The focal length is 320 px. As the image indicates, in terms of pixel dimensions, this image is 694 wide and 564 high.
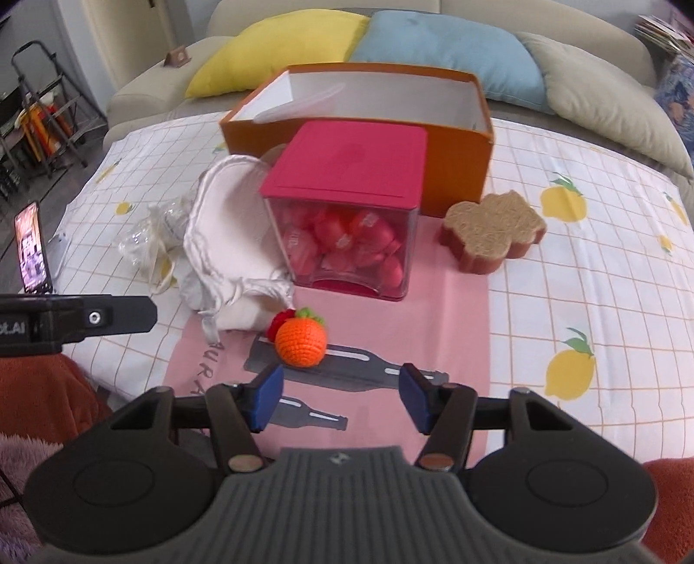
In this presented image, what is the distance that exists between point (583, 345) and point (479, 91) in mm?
324

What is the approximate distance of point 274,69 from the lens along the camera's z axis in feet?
1.812

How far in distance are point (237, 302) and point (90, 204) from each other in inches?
19.38

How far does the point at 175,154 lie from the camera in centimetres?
51.3

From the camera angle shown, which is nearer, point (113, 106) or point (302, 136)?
point (302, 136)

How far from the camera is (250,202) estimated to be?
0.278 meters

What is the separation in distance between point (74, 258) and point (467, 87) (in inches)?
26.17

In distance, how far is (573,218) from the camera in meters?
0.342

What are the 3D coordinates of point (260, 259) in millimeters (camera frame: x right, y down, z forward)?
(-76, -31, 292)

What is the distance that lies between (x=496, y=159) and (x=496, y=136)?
74 millimetres

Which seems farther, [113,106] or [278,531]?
[113,106]

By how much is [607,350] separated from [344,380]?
26.7 centimetres

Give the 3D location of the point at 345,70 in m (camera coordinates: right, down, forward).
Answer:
(0.005, -0.336, 0.408)

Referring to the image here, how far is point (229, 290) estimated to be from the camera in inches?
9.04

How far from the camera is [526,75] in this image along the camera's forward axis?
0.460 meters

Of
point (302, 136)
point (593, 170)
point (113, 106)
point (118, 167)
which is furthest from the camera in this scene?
point (113, 106)

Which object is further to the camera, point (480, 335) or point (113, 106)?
point (113, 106)

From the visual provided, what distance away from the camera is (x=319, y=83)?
43.5 centimetres

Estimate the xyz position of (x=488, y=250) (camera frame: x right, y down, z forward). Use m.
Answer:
(0.139, -0.040, 0.287)

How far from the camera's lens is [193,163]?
1.580 feet

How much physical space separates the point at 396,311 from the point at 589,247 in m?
0.269

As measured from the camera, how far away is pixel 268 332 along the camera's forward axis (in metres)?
0.268

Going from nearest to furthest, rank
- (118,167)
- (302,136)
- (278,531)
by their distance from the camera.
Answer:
(278,531) → (302,136) → (118,167)
